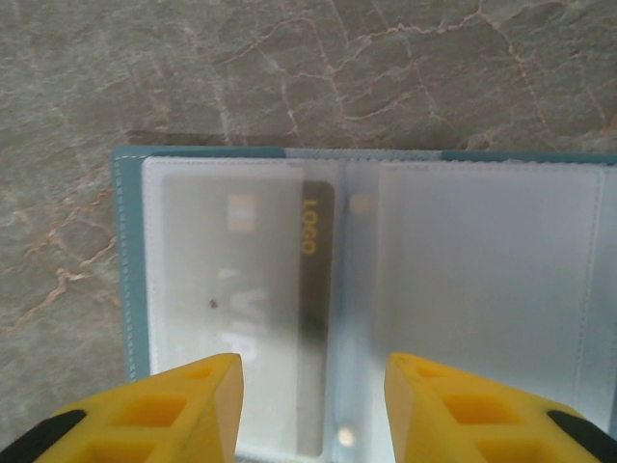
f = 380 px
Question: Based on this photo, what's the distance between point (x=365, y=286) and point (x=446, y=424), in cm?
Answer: 5

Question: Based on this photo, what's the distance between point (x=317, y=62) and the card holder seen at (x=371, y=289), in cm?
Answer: 7

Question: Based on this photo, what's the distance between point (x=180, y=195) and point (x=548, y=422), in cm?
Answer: 10

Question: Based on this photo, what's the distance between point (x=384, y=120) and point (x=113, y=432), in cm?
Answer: 9

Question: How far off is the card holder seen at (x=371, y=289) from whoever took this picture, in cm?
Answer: 10

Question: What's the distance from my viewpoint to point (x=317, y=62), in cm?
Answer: 11

